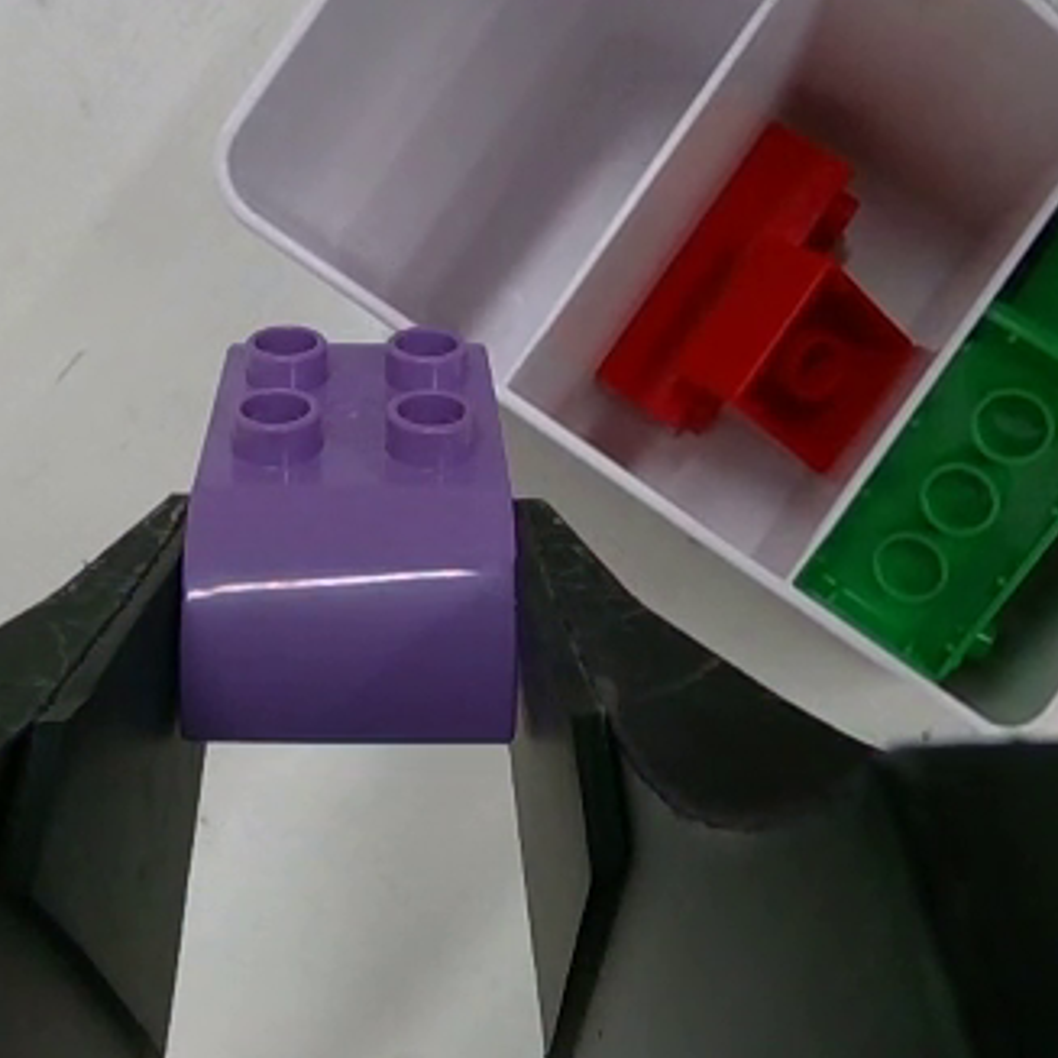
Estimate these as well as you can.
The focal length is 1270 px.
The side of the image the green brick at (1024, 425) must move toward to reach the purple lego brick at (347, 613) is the left.
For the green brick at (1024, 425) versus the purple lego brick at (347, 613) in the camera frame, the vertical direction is up.
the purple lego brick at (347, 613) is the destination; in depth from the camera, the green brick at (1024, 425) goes closer
